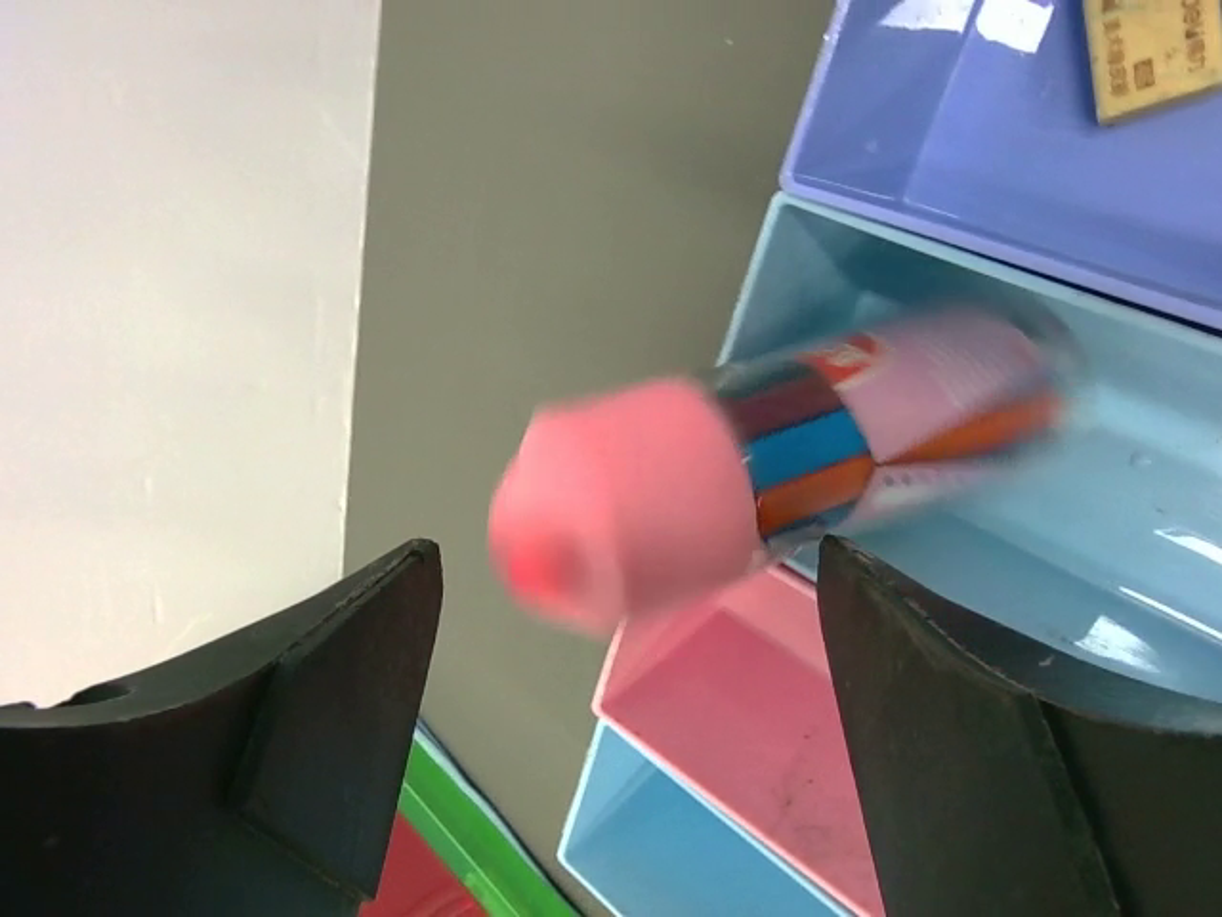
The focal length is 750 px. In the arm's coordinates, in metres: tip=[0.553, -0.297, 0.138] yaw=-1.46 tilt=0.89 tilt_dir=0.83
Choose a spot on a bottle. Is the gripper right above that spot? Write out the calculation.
Bottle: pixel (646, 495)
Going straight down, the gripper lands at: (845, 457)
Offset right in the image ≈ 0.016 m, after correcting for the viewing angle (in raw pixels, the point is left of the landing spot)
Offset up in the image ≈ 0.018 m, after correcting for the viewing angle (in raw pixels, the point is below the landing spot)
Image right, in the arm's axes = (cos(yaw), sin(yaw)) = (cos(-1.46), sin(-1.46)) = (0.111, -0.994)
Image up, in the arm's axes = (-sin(yaw), cos(yaw)) = (0.994, 0.111)
Move = offset right · image right + offset up · image up = 0.016 · (0.111, -0.994) + 0.018 · (0.994, 0.111) = (0.020, -0.014) m
New position = tip + move = (0.553, -0.297) + (0.020, -0.014) = (0.573, -0.311) m
Length of the move = √(0.020² + (-0.014)²) = 0.024 m
Lined up (within 0.02 m)? 0.024 ≥ 0.02, so no
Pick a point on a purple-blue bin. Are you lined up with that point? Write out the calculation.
Purple-blue bin: pixel (948, 128)
Going straight down, the gripper lands at: (845, 457)
Offset right in the image ≈ 0.024 m
Offset up in the image ≈ 0.090 m
Image right, in the arm's axes = (cos(yaw), sin(yaw)) = (cos(-1.46), sin(-1.46)) = (0.111, -0.994)
Image up, in the arm's axes = (-sin(yaw), cos(yaw)) = (0.994, 0.111)
Move = offset right · image right + offset up · image up = 0.024 · (0.111, -0.994) + 0.090 · (0.994, 0.111) = (0.092, -0.014) m
New position = tip + move = (0.553, -0.297) + (0.092, -0.014) = (0.645, -0.311) m
Length of the move = √(0.092² + (-0.014)²) = 0.093 m
Lined up (within 0.02 m)? 0.093 ≥ 0.02, so no
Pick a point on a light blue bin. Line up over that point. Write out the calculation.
Light blue bin: pixel (646, 845)
Going straight down, the gripper lands at: (845, 457)
Offset right in the image ≈ -0.047 m
Offset up in the image ≈ -0.140 m
Image right, in the arm's axes = (cos(yaw), sin(yaw)) = (cos(-1.46), sin(-1.46)) = (0.111, -0.994)
Image up, in the arm's axes = (-sin(yaw), cos(yaw)) = (0.994, 0.111)
Move = offset right · image right + offset up · image up = -0.047 · (0.111, -0.994) + (-0.140) · (0.994, 0.111) = (-0.144, 0.031) m
New position = tip + move = (0.553, -0.297) + (-0.144, 0.031) = (0.409, -0.266) m
Length of the move = √((-0.144)² + 0.031²) = 0.147 m
Lined up already (within 0.02 m)? 0.147 ≥ 0.02, so no
